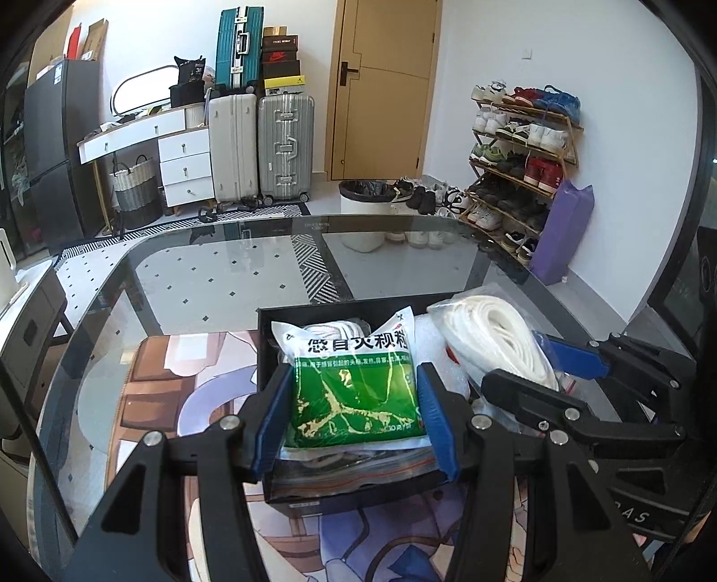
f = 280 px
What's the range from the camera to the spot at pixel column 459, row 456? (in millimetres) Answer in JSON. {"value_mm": 66}
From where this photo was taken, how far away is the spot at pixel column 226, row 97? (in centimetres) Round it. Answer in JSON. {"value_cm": 115}
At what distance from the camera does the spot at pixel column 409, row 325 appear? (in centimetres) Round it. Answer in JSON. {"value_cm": 15}
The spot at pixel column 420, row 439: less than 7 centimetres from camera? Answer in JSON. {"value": false}
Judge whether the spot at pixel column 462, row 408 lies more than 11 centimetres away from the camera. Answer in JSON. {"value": false}
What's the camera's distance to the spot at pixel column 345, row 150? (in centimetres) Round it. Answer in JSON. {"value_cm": 208}
